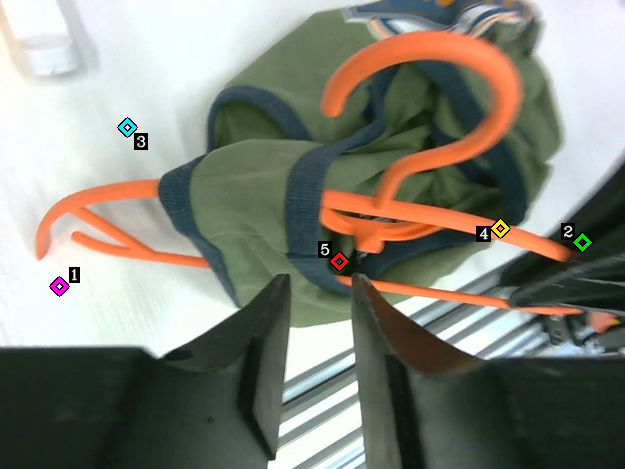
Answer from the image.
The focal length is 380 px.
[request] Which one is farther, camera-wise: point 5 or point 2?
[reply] point 5
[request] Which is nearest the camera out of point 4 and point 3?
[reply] point 4
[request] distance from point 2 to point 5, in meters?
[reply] approximately 0.138m
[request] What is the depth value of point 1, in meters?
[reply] approximately 0.247m
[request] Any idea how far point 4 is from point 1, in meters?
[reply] approximately 0.268m
